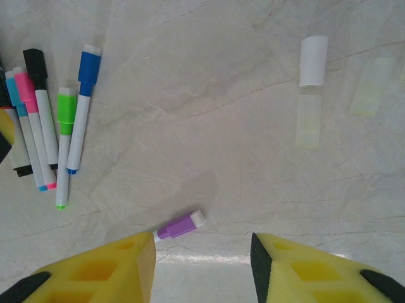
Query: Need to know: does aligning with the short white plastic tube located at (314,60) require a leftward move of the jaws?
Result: No
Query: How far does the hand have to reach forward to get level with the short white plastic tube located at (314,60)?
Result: 11.2 cm from the fingertips.
